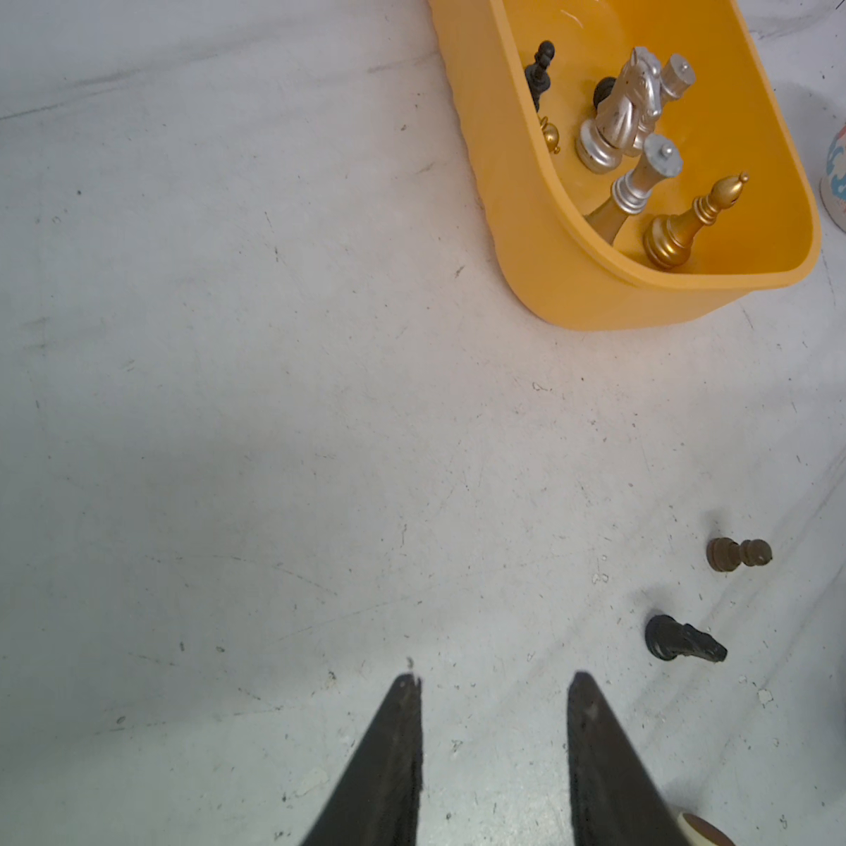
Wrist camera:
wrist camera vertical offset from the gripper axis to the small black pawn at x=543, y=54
Up: 13.6 cm.
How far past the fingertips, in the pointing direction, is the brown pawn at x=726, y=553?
11.6 cm.
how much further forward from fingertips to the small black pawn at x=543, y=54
23.4 cm.
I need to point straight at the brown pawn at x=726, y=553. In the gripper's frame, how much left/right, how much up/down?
Right: 11.6 cm; down: 6.7 cm.
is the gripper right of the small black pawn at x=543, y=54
No.
